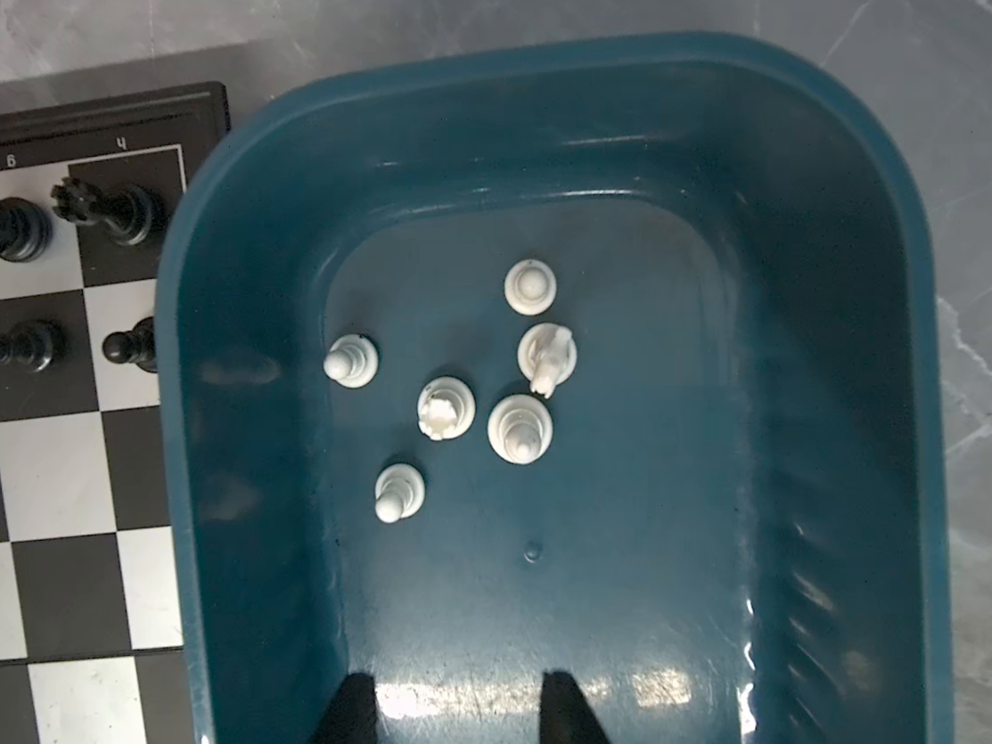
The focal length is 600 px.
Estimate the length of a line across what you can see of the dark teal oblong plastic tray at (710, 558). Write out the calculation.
True size ≈ 16.4 cm
Edge pixels: (169, 500), (941, 466)
Size in the image = √((941 - 169)² + (500 - 466)²) = 773 px
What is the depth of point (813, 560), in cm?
16.3
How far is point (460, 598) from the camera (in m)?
0.20
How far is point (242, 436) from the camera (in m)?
0.16
